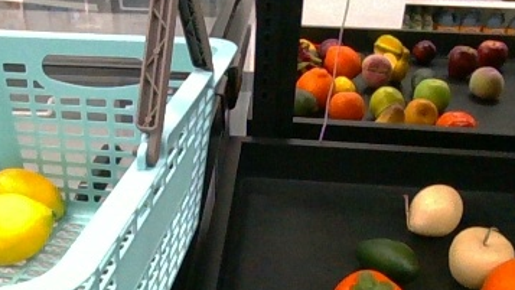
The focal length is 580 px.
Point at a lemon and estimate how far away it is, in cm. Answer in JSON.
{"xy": [5, 228], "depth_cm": 49.9}
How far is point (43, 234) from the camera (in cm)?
52.2
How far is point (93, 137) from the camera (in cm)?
57.7
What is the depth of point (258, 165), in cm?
102.0
